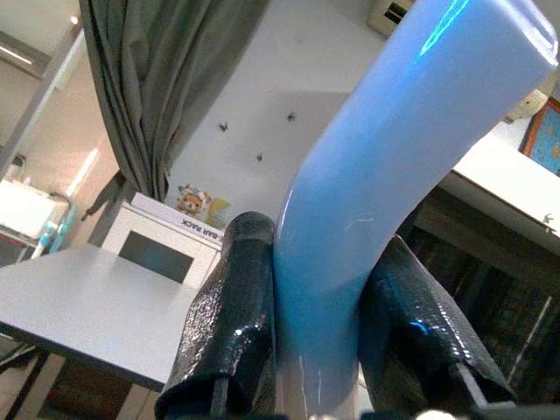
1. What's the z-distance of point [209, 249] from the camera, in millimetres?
1096 mm
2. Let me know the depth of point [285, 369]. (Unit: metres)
0.076 m
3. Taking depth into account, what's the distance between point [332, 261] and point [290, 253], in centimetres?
0.8 cm
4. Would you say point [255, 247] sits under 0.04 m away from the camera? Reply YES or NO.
NO
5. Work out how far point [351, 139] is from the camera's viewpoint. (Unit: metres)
0.061 m
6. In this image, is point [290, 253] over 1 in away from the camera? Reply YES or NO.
YES
